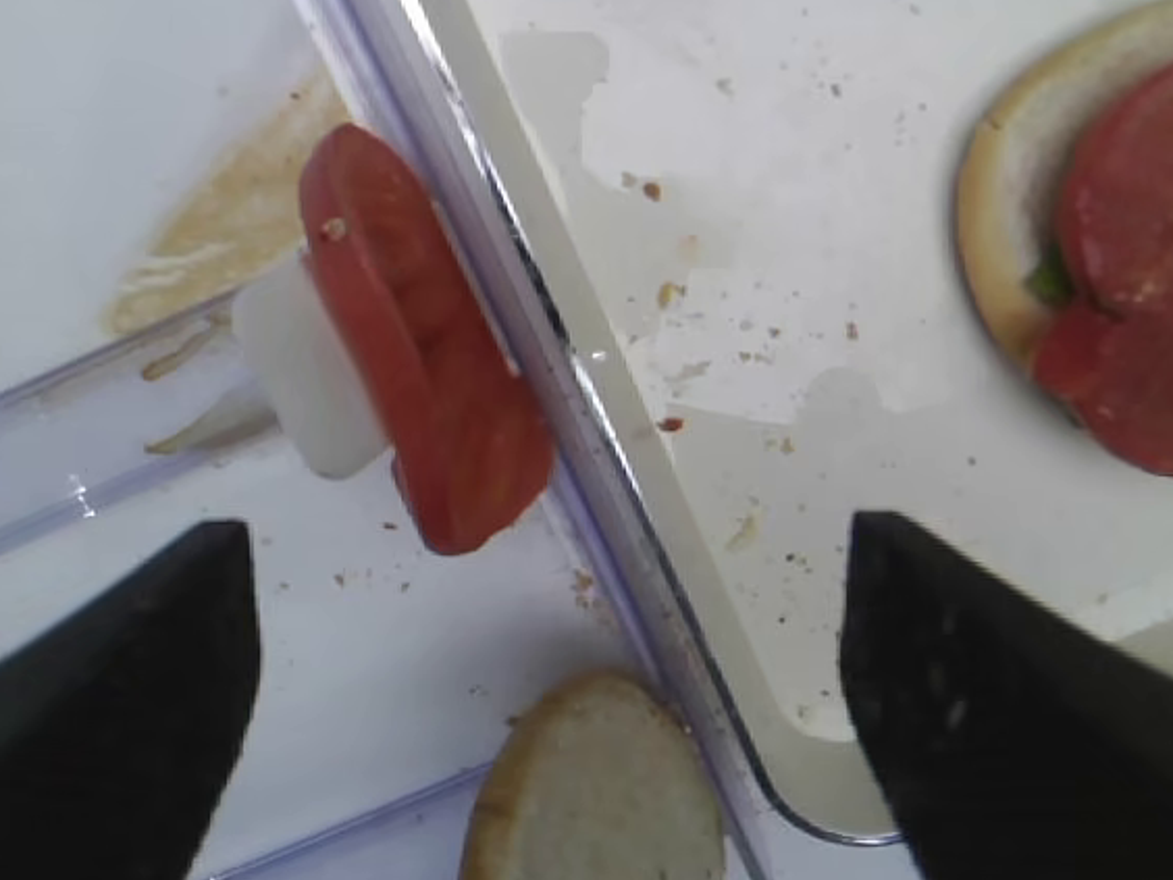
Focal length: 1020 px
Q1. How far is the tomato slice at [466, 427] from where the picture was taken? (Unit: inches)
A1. 7.7 in

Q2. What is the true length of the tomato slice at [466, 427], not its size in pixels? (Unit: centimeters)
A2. 8.6 cm

